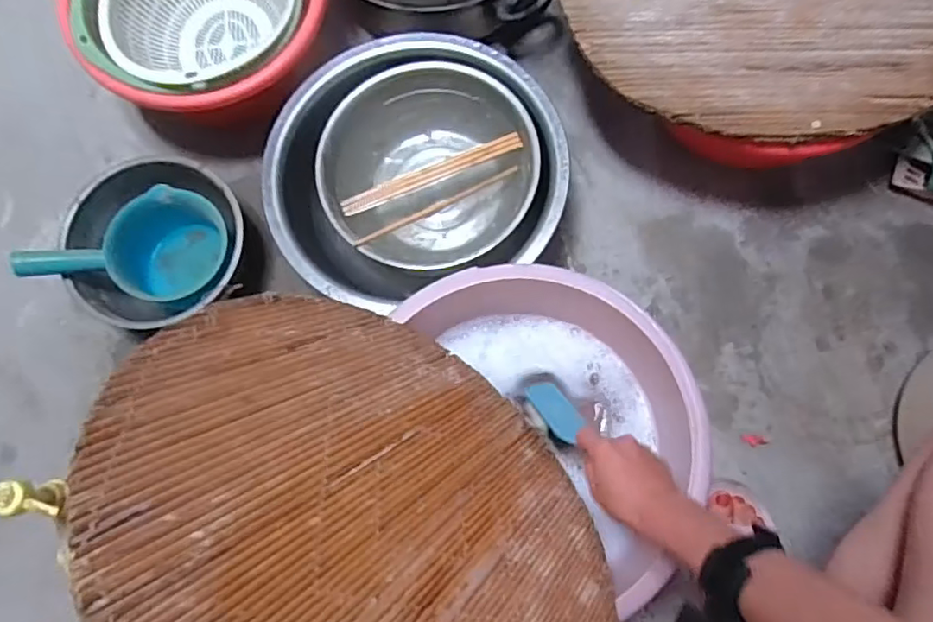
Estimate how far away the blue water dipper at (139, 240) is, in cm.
72.2
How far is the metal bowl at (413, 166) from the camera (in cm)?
74.4
